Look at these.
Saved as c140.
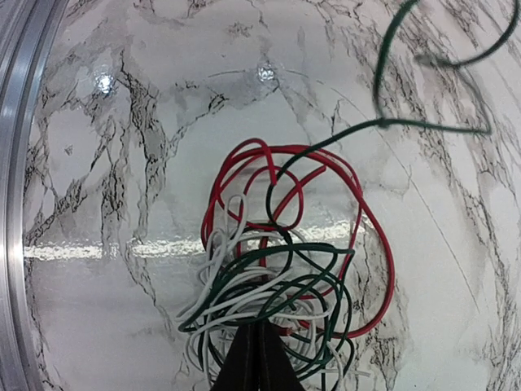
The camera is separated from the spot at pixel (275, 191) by 14.6 centimeters.
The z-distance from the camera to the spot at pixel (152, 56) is 15.8 centimeters.
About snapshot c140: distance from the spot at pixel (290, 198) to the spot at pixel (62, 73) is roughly 17.5 centimeters
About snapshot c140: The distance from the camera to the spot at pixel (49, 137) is 14.2 centimeters.
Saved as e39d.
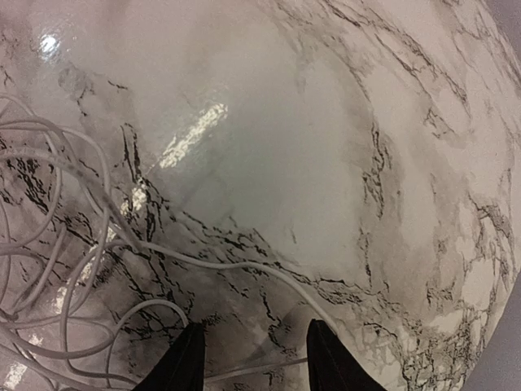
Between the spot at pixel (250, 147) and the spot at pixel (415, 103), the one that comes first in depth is the spot at pixel (250, 147).
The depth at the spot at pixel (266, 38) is 10.4 centimeters.
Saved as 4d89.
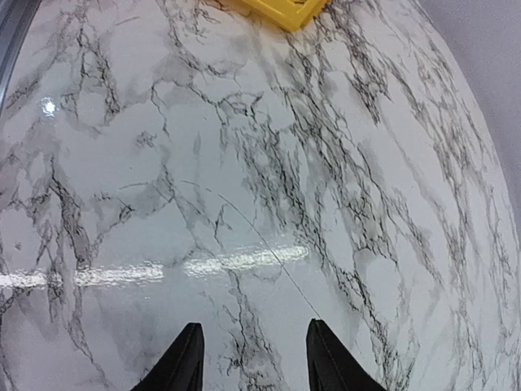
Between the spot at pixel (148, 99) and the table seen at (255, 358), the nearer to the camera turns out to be the table seen at (255, 358).
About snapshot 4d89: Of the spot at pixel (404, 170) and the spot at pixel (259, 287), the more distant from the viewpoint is the spot at pixel (404, 170).
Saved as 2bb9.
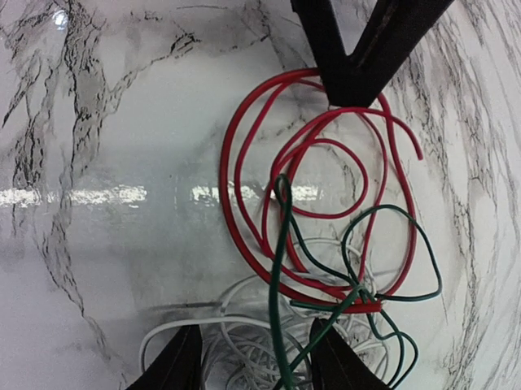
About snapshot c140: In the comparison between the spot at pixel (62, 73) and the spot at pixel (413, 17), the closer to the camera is the spot at pixel (62, 73).
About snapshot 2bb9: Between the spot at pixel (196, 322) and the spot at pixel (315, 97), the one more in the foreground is the spot at pixel (196, 322).
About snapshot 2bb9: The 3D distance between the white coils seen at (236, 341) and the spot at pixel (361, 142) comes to 10.5 centimeters.
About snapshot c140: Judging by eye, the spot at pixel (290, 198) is 14.4 centimeters from the camera.
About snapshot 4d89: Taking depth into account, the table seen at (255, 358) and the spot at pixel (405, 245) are 18.0 centimeters apart.
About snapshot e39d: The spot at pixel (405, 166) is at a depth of 12.4 centimeters.
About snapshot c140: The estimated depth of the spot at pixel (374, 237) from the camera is 14.6 centimeters.
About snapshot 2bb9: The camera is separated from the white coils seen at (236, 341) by 10.4 centimeters.
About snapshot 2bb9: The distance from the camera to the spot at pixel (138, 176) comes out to 9.6 centimeters.
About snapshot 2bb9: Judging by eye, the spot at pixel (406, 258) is 13.2 centimeters from the camera.
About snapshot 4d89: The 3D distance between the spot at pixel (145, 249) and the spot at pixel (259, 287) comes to 8.8 centimeters.
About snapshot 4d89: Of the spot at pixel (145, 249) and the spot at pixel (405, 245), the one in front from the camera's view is the spot at pixel (145, 249).
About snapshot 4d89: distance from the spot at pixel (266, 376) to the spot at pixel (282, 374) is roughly 1.3 centimeters
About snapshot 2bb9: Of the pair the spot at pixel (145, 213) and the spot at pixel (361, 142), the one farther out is the spot at pixel (361, 142).
